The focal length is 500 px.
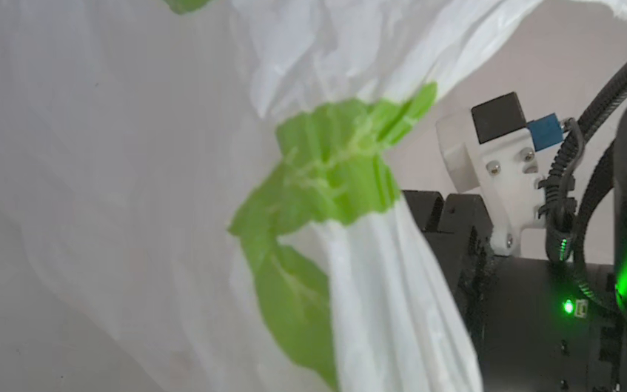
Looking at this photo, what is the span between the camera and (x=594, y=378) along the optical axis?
0.148 meters

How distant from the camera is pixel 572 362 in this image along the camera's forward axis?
0.498 ft

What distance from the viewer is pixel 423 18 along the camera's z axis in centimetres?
9.1

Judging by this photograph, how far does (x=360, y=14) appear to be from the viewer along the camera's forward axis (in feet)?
0.302

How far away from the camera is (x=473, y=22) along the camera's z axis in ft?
0.307

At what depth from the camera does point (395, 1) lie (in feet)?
0.307

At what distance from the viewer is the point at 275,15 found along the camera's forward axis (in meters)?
0.093
